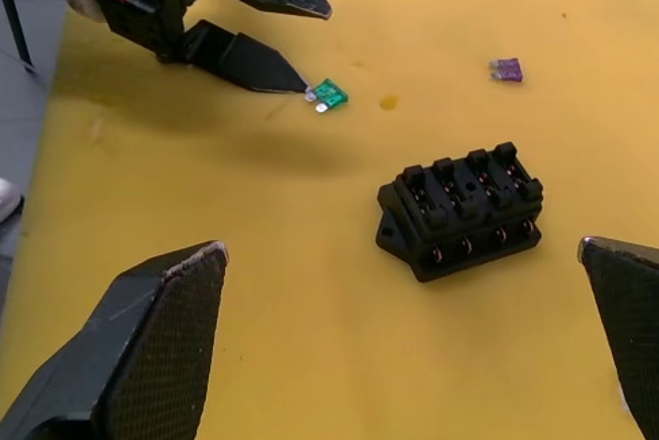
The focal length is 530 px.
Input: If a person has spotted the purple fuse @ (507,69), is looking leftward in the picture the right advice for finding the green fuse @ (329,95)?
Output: yes
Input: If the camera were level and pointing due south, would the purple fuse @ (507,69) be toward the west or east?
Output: west
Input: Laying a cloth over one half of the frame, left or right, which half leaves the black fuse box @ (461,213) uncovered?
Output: left
